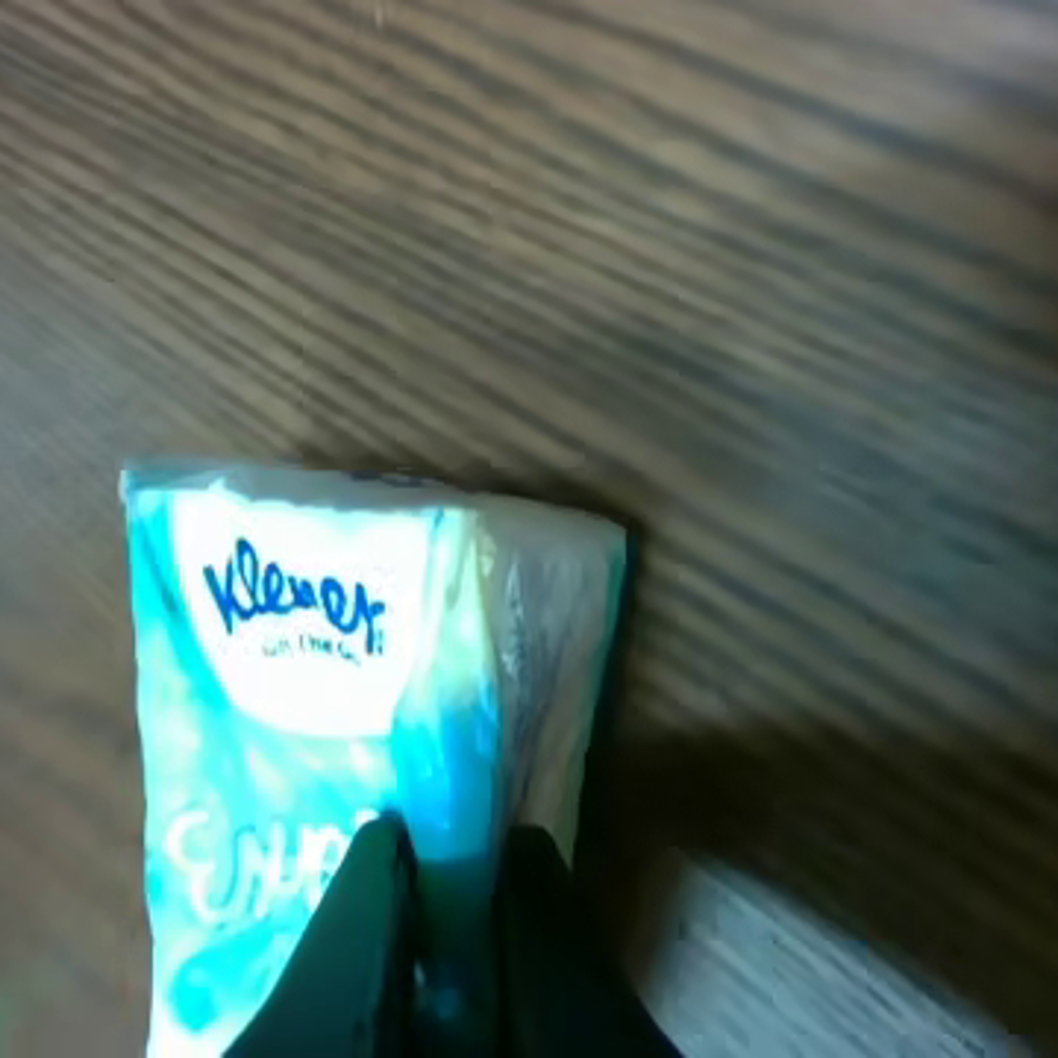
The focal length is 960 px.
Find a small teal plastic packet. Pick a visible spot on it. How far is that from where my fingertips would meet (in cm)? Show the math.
Where the fingertips would meet: pixel (480, 874), depth ≈ 9.5 cm
Small teal plastic packet: pixel (377, 615), depth ≈ 8.5 cm
Ahead = object depth − fingertip depth = 8.5 − 9.5 = -1.0 cm
Right of the fingertips ≈ -0.9 cm
Down from the fingertips ≈ -2.7 cm
Total distance = √(ahead² + right² + down²) = √((-1.0)² + (-0.9)² + (-2.7)²) = 3.0 cm
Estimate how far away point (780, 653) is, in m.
0.092
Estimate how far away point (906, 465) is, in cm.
8.3
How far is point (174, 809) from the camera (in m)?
0.105
